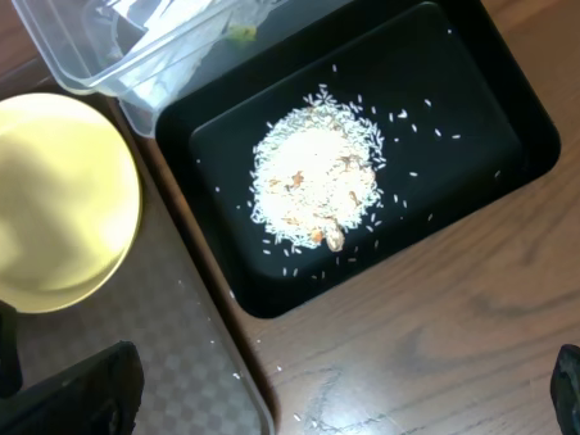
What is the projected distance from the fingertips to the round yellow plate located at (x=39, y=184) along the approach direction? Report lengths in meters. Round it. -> 0.28 m
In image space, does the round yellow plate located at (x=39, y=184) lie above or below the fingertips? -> Above
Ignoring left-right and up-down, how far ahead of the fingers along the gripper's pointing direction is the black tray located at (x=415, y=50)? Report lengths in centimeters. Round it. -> 31 cm
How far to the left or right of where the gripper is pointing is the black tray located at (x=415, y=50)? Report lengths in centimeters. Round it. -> Right 6 cm
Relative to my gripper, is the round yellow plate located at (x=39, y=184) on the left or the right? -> Left
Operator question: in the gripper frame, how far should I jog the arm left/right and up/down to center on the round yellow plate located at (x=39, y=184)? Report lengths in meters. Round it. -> Left 0.27 m; down 0.05 m
